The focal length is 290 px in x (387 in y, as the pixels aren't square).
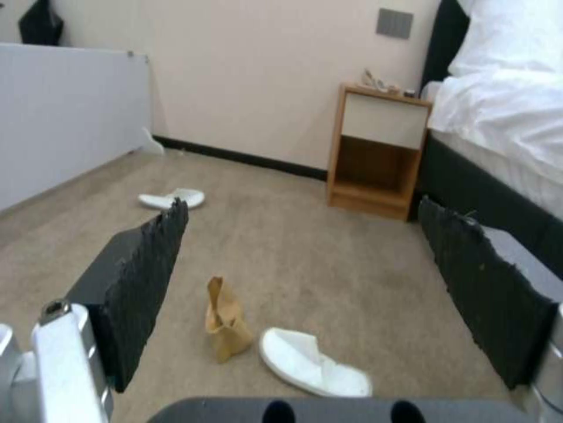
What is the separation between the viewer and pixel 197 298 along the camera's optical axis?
806mm

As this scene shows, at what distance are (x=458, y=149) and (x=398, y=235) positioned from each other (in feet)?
1.218

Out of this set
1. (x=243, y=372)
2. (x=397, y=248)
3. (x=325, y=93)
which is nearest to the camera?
(x=243, y=372)

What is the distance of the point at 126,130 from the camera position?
153.6 centimetres

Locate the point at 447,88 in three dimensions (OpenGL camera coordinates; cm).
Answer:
(68.3, 38.1, -117.4)

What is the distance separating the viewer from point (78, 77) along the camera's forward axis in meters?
1.196

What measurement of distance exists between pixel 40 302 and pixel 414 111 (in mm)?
1424

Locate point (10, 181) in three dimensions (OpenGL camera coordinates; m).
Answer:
(-0.932, 0.075, -0.967)

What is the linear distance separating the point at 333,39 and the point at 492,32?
2.342ft

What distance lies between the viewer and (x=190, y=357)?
65.2cm

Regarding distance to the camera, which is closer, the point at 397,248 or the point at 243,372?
the point at 243,372

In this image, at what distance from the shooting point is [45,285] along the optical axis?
0.755 metres

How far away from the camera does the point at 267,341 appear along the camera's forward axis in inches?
26.86

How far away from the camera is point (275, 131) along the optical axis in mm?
1685

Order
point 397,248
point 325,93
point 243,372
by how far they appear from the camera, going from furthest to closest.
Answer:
point 325,93
point 397,248
point 243,372

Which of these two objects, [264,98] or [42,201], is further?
[264,98]

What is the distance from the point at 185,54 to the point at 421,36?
1.298 m

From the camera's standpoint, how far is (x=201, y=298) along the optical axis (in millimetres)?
809

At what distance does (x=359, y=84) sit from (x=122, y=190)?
1207 millimetres

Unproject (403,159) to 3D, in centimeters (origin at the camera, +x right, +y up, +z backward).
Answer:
(62.3, 20.0, -146.3)

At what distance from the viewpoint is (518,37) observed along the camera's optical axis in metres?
1.206

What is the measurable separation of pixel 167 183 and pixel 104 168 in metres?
0.341
